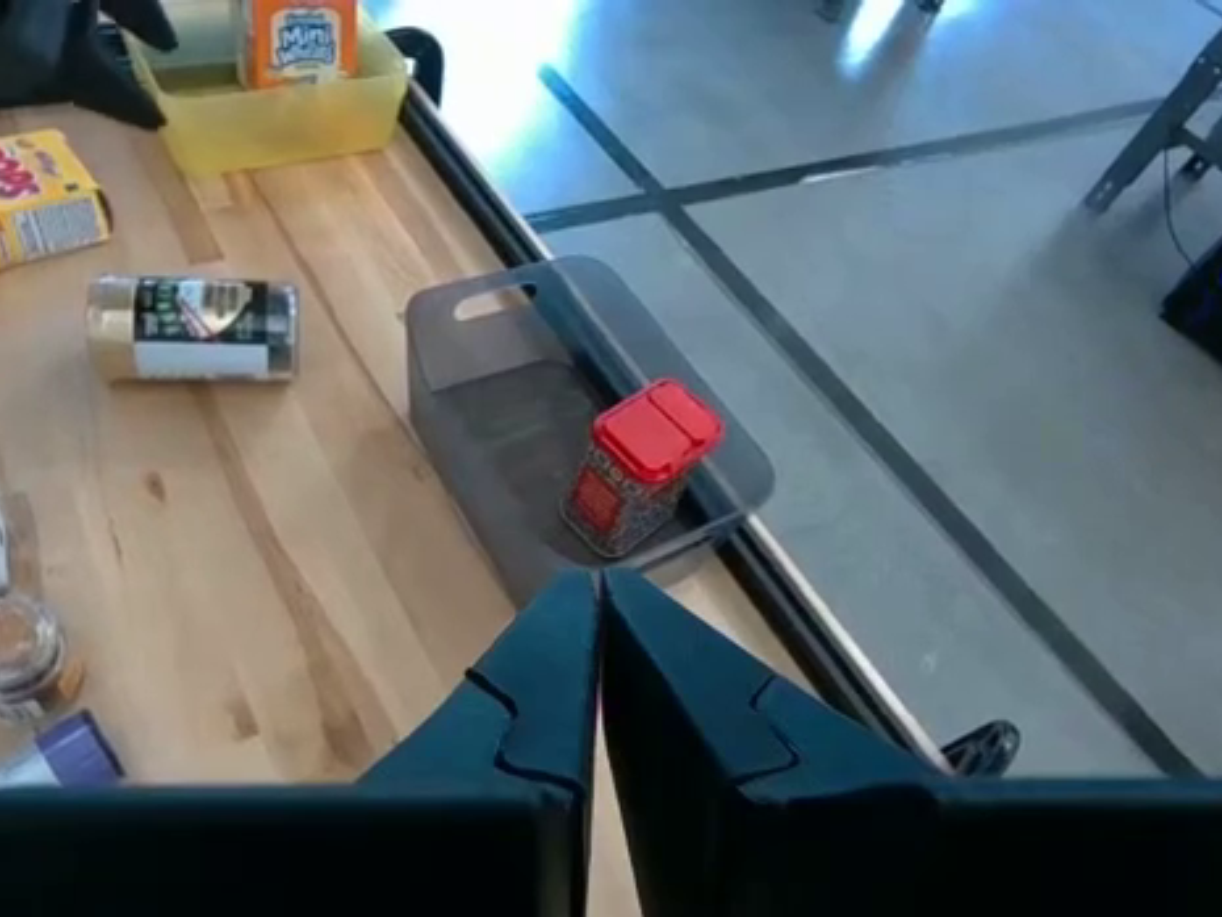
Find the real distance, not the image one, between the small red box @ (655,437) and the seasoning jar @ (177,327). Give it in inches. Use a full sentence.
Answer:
In the real scene, the small red box @ (655,437) and the seasoning jar @ (177,327) are separated by 10.5 inches, point to point.
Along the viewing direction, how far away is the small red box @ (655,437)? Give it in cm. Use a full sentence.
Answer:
The camera is separated from the small red box @ (655,437) by 44.3 centimeters.
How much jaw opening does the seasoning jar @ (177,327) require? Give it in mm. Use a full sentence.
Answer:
The seasoning jar @ (177,327) is roughly 56 millimeters across.
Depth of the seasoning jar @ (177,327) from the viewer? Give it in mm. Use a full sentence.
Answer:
The camera sees the seasoning jar @ (177,327) at a depth of 470 millimeters.
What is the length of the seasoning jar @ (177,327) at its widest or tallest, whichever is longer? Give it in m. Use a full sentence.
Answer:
The overall length of the seasoning jar @ (177,327) works out to 0.111 meters.
